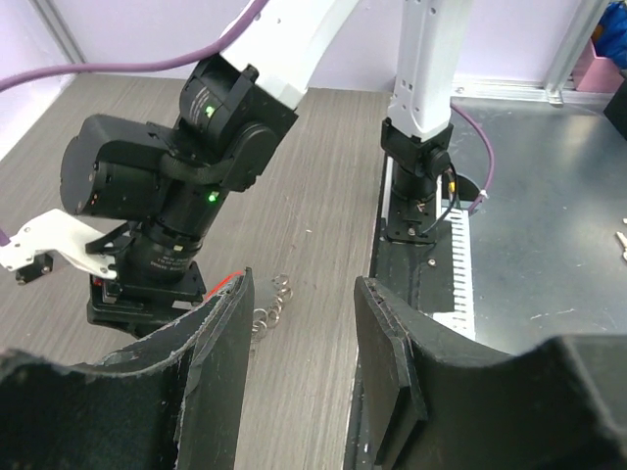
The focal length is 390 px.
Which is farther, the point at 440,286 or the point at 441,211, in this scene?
the point at 441,211

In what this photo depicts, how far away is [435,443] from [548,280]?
52.8 cm

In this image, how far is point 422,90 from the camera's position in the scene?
0.415 m

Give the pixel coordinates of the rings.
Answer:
(273,314)

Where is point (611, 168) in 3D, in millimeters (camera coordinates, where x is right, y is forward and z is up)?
(478, 610, 109)

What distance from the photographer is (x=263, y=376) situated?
0.460 m

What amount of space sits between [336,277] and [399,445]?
1.462ft

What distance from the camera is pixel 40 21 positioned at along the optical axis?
78.3 cm

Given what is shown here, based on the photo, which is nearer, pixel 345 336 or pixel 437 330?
pixel 437 330

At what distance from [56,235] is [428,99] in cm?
38.2

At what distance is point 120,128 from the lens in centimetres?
25.3

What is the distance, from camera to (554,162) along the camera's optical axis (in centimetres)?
62.6

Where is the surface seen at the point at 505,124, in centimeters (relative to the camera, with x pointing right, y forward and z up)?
(34.1, 68.3, 20.1)

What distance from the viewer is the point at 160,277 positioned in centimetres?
33.3

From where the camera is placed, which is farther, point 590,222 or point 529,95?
point 529,95

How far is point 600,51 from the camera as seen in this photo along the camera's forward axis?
2.213 feet

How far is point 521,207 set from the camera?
22.79 inches

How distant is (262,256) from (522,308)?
35.5 centimetres
